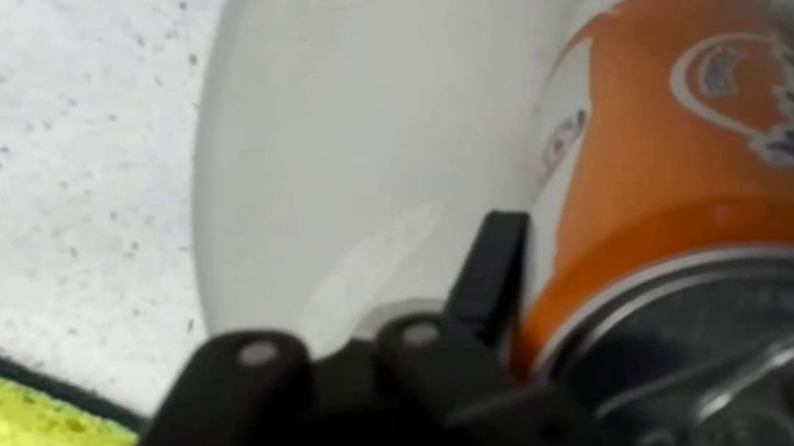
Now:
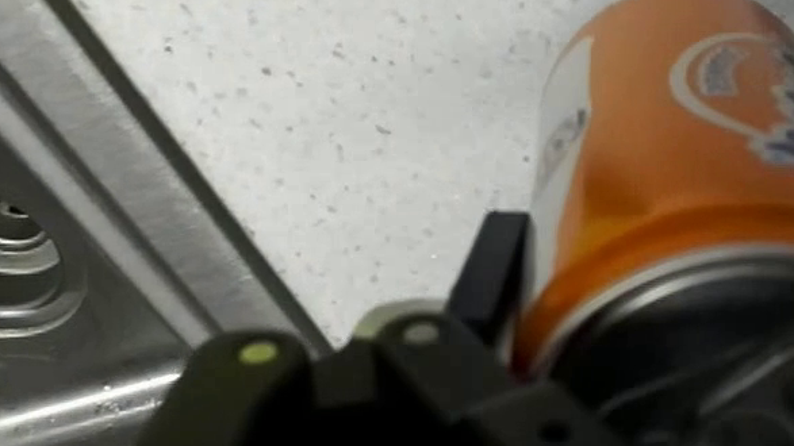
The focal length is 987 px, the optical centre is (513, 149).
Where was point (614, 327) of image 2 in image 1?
moved
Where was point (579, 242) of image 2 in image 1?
moved
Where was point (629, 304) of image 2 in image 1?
moved
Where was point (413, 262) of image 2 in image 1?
out of view
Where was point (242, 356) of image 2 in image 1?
on the gripper
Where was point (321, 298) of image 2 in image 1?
out of view
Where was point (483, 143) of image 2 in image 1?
out of view
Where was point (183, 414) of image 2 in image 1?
on the gripper
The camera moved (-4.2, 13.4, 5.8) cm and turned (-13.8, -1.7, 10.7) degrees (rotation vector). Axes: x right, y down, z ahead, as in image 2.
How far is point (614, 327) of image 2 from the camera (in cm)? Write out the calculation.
Same point in image 1: it moved, so can't triangulate
Estimated depth ≈ 12.3 cm
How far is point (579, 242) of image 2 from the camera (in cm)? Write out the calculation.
Same point in image 1: it moved, so can't triangulate
Estimated depth ≈ 13.1 cm
